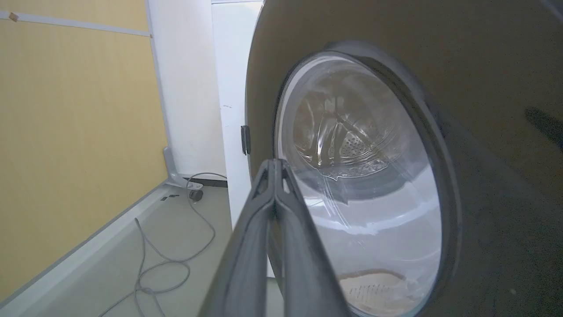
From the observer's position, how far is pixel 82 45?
0.663 metres

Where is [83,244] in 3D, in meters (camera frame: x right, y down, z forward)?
(-0.688, 0.323, 0.728)

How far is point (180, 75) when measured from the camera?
993 mm

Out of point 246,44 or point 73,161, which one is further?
point 73,161

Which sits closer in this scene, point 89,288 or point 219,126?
point 89,288

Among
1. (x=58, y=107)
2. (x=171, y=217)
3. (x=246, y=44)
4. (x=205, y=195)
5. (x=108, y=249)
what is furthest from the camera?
(x=205, y=195)

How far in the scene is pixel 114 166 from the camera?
0.827 m

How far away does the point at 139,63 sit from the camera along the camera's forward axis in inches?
35.05

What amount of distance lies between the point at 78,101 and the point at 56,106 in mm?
67

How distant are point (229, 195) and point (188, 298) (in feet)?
1.160

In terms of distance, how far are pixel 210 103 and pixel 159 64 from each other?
0.288 meters

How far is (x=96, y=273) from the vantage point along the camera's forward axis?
69.9cm

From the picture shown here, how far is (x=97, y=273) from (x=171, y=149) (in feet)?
2.000

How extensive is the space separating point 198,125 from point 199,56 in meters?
0.327

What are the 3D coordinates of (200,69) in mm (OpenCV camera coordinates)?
(-356, -378, 971)

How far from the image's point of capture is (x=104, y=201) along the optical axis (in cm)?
79.4

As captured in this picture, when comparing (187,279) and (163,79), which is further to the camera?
(163,79)

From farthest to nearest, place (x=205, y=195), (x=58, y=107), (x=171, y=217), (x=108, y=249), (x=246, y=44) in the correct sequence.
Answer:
(x=205, y=195)
(x=171, y=217)
(x=108, y=249)
(x=58, y=107)
(x=246, y=44)

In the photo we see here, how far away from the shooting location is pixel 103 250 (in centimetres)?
78.9

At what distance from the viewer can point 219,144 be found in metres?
1.106

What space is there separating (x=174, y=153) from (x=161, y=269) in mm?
619

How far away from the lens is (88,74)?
695 millimetres

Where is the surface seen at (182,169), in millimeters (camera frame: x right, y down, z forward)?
(-534, 94, 1193)
